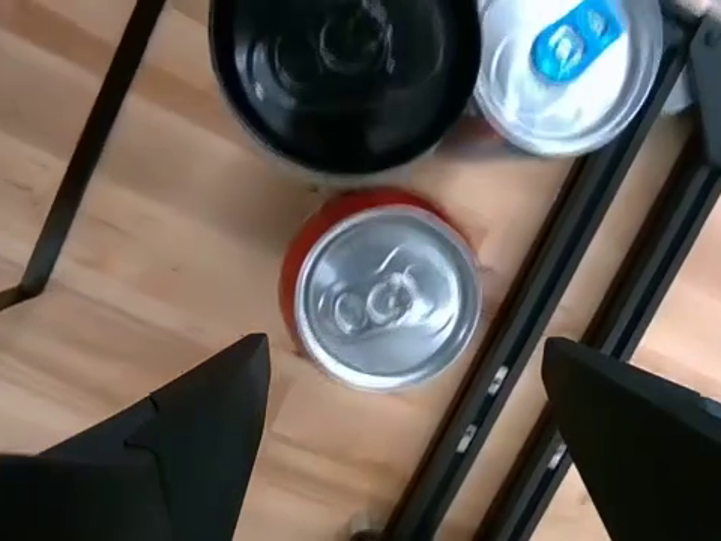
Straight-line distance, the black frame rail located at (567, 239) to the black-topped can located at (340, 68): 20.2 cm.
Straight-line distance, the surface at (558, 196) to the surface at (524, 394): 11.4 cm.
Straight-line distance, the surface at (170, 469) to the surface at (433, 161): 22.1 cm.
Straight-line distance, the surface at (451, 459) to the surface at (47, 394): 22.2 cm.
